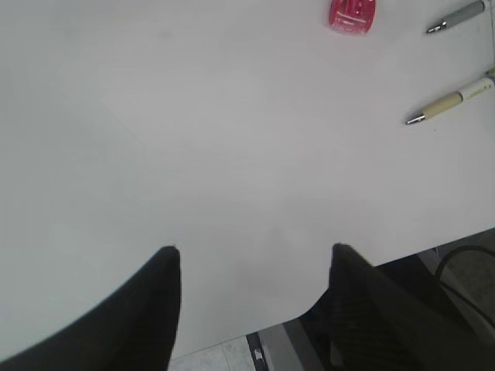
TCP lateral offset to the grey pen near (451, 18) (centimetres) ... right: 18
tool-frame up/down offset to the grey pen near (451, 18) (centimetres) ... up: 8
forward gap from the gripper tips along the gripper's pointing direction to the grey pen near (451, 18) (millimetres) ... 274
